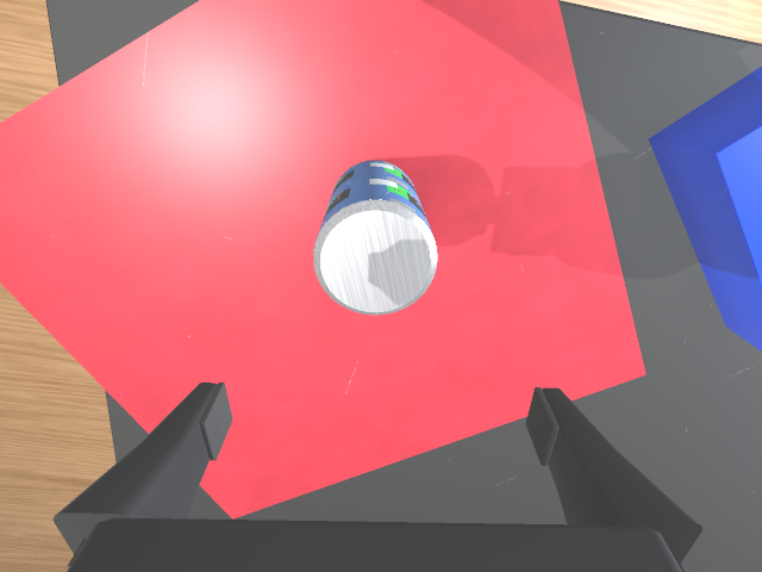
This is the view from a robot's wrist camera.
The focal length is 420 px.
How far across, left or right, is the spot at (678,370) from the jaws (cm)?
28.8 centimetres right

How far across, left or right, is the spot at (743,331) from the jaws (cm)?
31.0 centimetres right

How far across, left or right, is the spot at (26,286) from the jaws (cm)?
30.1 centimetres left

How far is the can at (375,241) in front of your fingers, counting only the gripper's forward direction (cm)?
10.3 centimetres

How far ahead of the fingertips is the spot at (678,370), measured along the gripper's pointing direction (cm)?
22.3 centimetres

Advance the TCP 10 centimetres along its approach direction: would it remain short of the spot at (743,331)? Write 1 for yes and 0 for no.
1

